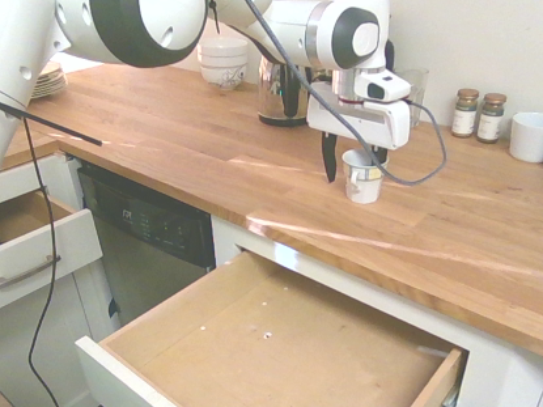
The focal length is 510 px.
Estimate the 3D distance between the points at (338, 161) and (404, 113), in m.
0.18
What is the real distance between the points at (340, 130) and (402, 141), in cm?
11.9
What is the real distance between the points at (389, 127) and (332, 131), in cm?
12.1
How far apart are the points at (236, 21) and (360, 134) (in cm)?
35.4
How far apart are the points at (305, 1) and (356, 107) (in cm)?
19.2
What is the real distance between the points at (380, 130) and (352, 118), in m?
0.06
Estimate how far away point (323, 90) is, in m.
0.90
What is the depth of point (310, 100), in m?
0.92
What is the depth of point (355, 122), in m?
0.87
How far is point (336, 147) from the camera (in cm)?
94.4
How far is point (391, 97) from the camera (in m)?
0.80
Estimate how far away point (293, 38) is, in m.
0.75
